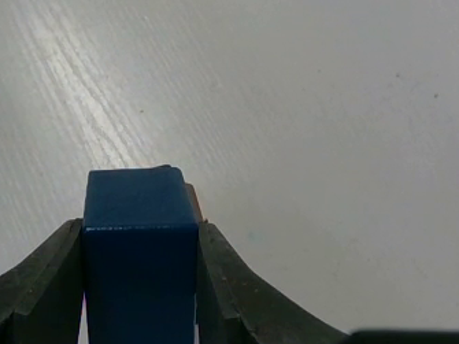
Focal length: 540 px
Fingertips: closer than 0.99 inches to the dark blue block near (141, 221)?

yes

